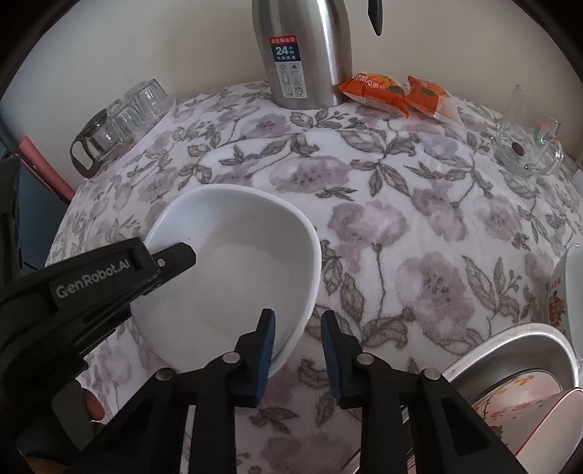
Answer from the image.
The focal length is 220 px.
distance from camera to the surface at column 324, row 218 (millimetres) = 188
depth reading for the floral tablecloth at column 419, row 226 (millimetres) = 171
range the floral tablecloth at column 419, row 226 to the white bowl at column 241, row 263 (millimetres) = 150
